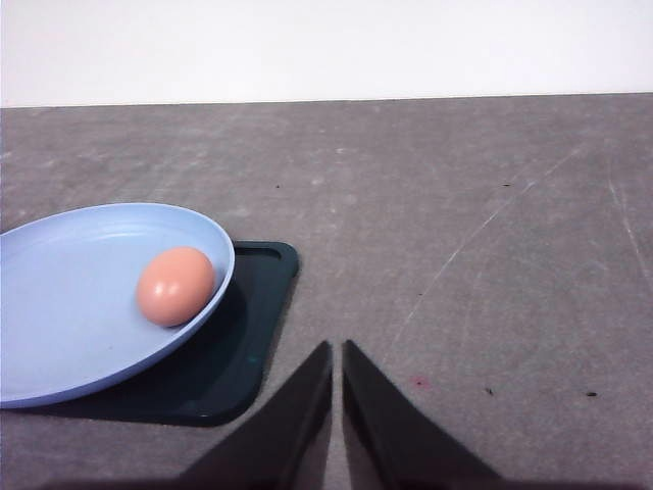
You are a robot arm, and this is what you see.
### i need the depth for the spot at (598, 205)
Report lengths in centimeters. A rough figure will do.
41 centimeters.

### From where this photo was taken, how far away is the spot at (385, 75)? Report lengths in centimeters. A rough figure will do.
68 centimeters.

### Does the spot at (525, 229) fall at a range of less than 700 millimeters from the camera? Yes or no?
Yes.

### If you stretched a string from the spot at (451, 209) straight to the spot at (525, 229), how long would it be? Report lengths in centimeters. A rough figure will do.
6 centimeters.

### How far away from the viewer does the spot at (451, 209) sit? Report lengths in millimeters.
415 millimeters.

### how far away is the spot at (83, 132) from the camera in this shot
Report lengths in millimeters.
649 millimeters.

